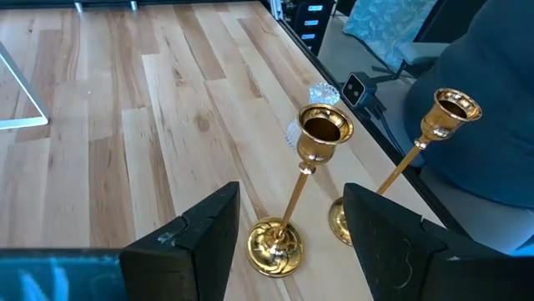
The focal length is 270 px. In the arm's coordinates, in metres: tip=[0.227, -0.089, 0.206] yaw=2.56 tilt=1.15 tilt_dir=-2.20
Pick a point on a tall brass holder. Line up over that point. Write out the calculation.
Tall brass holder: at (275, 243)
Going straight down, the gripper lands: below the image
Gap right in the image ≈ 0.019 m
Gap up in the image ≈ 0.079 m
Image right, in the arm's axes = (cos(yaw), sin(yaw)) = (cos(2.56), sin(2.56)) = (-0.836, 0.549)
Image up, in the arm's axes = (-sin(yaw), cos(yaw)) = (-0.549, -0.836)
Move = gap right × image right + gap up × image up = 0.019 × (-0.836, 0.549) + 0.079 × (-0.549, -0.836) = (-0.059, -0.056) m
Target = tip + move = (0.227, -0.089) + (-0.059, -0.056) = (0.168, -0.145) m
Length of the move = √((-0.059)² + (-0.056)²) = 0.081 m
Already lined up (within 0.02 m)? 0.081 ≥ 0.02, so no
